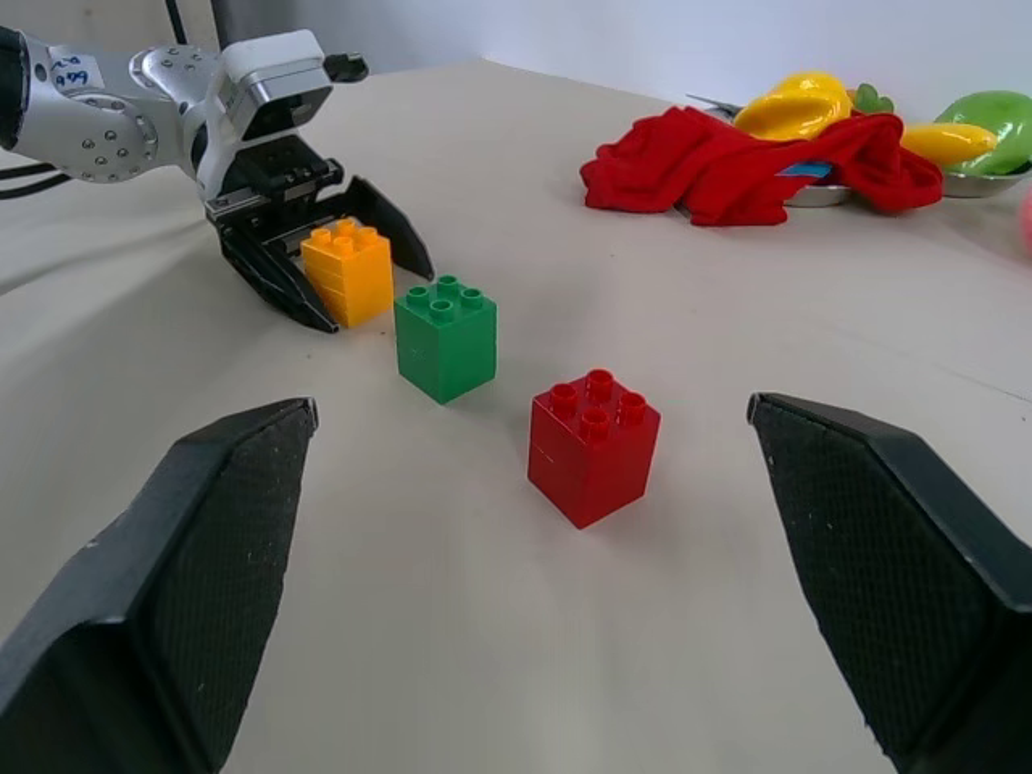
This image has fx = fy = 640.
When the red cube near (x=592, y=428) is pulled away from the orange-yellow cube near (x=345, y=257), which side of the red cube near (x=592, y=428) goes first, left or right?
A) right
B) left
A

In an unmirrored copy of the camera image, which side of the red cube near (x=592, y=428) would the orange-yellow cube near (x=345, y=257) appear on: left or right?
A) right
B) left
B

